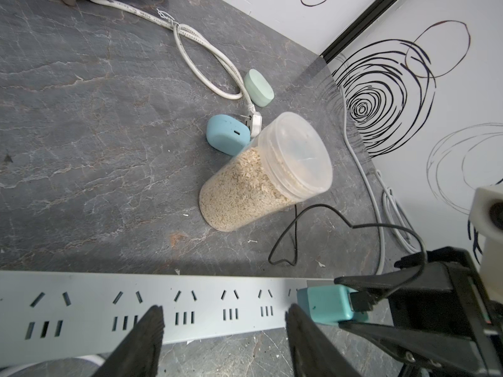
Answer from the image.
1. If the plugged-in teal charger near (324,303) were nudged slightly to the left in the image, would the gap between it and the grey power strip in the photo shrink?
(1) yes
(2) no
1
2. Which side of the plugged-in teal charger, right or left in the camera view, faces away from the grey power strip?
(1) left
(2) right
2
3. Adding atmospheric haze in post, where far objects fade toward gray, which of the grey power strip or the plugged-in teal charger would fade more toward gray?
(1) the grey power strip
(2) the plugged-in teal charger
2
4. If the rule is 'grab the grey power strip unless it is closer to the camera than the plugged-in teal charger', should the grey power strip be grabbed?
(1) no
(2) yes
1
